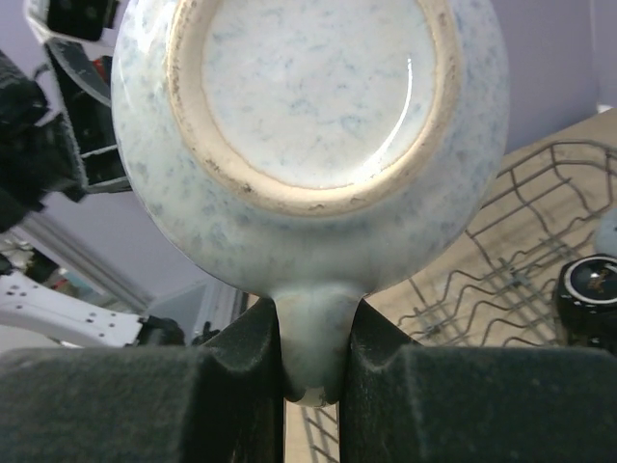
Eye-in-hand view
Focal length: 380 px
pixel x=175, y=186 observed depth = 72 mm.
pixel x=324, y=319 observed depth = 81 mm.
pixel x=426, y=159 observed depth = 68 mm.
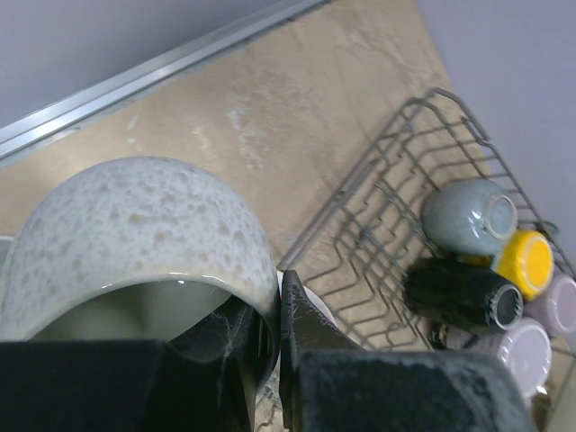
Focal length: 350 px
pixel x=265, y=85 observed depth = 385 mm.
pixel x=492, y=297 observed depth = 360 mm.
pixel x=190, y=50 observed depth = 358 mm.
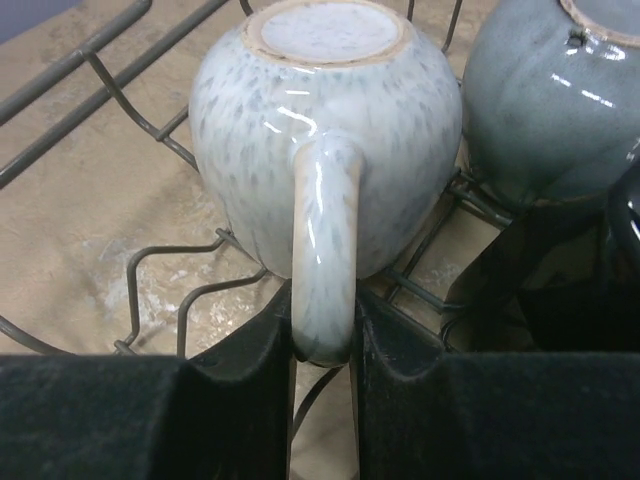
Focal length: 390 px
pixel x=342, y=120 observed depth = 105 mm.
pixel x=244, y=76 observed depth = 111 mm.
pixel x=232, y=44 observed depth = 118 mm.
